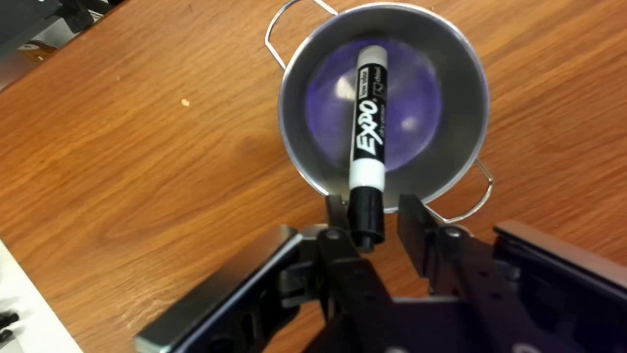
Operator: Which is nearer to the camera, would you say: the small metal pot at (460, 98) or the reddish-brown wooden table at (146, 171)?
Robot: The small metal pot.
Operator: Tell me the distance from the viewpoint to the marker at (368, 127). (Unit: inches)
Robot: 6.9 inches.
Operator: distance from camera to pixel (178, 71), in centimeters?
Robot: 24.1 centimeters.
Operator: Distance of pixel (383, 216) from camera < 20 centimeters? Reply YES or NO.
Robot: YES.
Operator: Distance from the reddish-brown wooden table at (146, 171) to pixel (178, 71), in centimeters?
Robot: 7.6 centimeters.
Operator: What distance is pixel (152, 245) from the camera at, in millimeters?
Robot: 276 millimeters.
